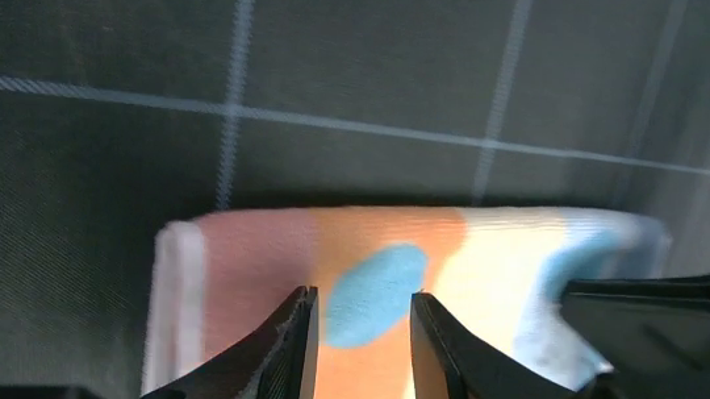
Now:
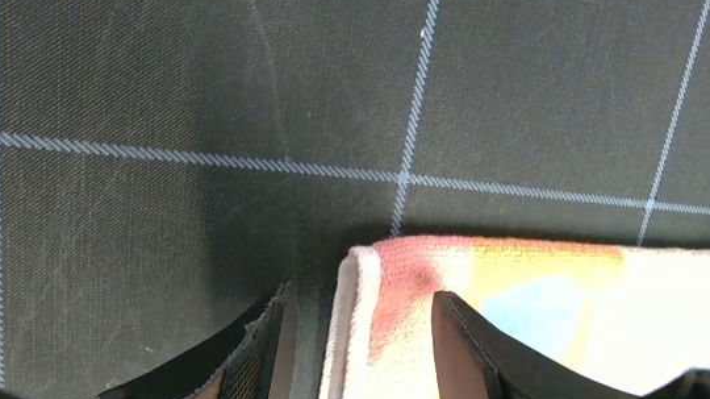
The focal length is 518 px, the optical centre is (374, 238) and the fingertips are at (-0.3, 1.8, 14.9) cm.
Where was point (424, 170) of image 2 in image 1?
[255, 102]
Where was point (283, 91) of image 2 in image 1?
out of view
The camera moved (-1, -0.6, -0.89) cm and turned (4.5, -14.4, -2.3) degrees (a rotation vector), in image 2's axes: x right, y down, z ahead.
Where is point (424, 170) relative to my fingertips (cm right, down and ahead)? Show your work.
In image 1: (255, 102)
Lens distortion: small
With the camera's turn undone = (255, 102) rotated by (-4.5, 14.4, 2.3) degrees = (393, 146)
Disparity in x = 393 - 424 = -31 px
Pixels from centre = 393 - 374 = 19 px
Depth = (focal length * move right - pixels from centre * move ahead) / disparity = (518 * (-1) - 19 * (-0.89)) / (-31) = (-518 - (-16.91)) / (-31) = -501.09 / (-31) = 16.2 cm
Right of the camera = (x - centre x) * depth / focal length = (424 - 374) * 16.2 / 518 = 1.6 cm
Down from the camera = (y - centre y) * depth / focal length = (170 - 238) * 16.2 / 518 = -2.1 cm
From the fingertips = (right, down, depth) - fingertips = (1.6, -2.1, 16.2) - (-0.3, 1.8, 14.9) = (1.9, -3.9, 1.3) cm
Is that point where the fingertips would close? no
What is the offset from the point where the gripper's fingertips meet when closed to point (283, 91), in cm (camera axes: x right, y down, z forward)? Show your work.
In image 1: out of view, so can't triangulate
Estimated depth ~ 13.7 cm
Right of the camera = (x - centre x) * depth / focal length = (283 - 374) * 13.7 / 518 = -2.4 cm
Down from the camera = (y - centre y) * depth / focal length = (91 - 238) * 13.7 / 518 = -3.9 cm
From the fingertips = (right, down, depth) - fingertips = (-2.4, -3.9, 13.7) - (-0.3, 1.8, 14.9) = (-2.1, -5.7, -1.2) cm
Is that point where the fingertips would close? no
